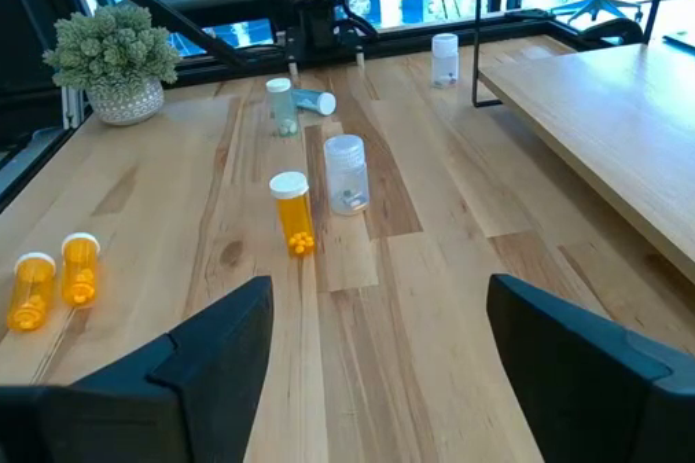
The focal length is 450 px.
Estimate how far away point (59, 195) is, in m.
0.466
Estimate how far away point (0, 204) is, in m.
0.467
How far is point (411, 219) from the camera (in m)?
0.368
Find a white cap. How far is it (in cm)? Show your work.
Pixel: (289, 186)
Opposite edges: (269, 185), (308, 185)
Span in pixels = 308 - 269 = 39 px
Actual span ≈ 2.7 cm
Depth = focal length · actual span / span in pixels = 450 · 2.7 / 39 = 31.2 cm
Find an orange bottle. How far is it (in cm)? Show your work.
Pixel: (36, 264)
Opposite edges: (12, 289), (50, 295)
Span in pixels = √((50 - 12)² + (295 - 289)²) = 38 px
Actual span ≈ 2.7 cm
Depth = focal length · actual span / span in pixels = 450 · 2.7 / 38 = 32.0 cm
